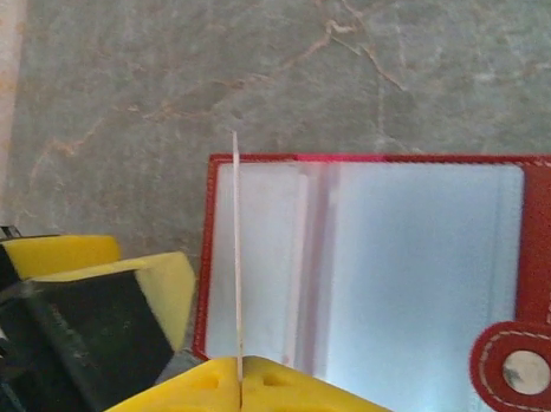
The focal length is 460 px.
camera to pixel (423,83) distance pls
Answer in inches. Just the number.
6.3

Tell me the distance between the camera and pixel (263,150). Answer in inches. Just the number.
8.4

I want to know how far pixel (300,318) is from the camera. Answer in inches. Just the number.
7.6

How far is pixel (114,293) from me, looking through this camera, in inches? Just the number.
6.1

I'd like to know how much farther pixel (43,144) is than pixel (313,109) from where the camera is. Answer in inches. Just the number.
9.5

Tell me the distance between the camera and pixel (423,344). Answer in inches. Just the number.
6.0

